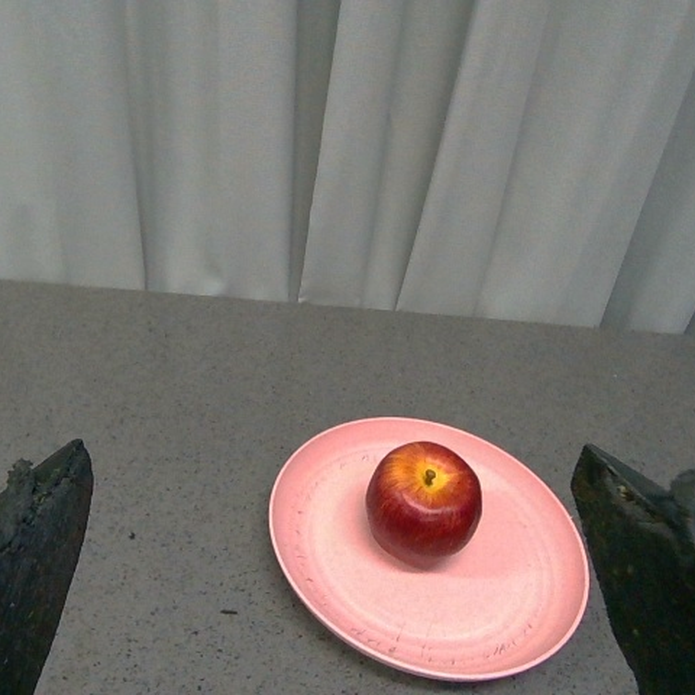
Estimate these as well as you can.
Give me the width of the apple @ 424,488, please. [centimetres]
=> Approximately 7.5 centimetres.
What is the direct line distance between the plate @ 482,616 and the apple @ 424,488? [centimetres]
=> Approximately 9.3 centimetres.
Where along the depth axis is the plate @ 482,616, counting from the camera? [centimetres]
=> Approximately 38.3 centimetres.
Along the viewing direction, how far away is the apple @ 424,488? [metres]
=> Approximately 0.387 metres.
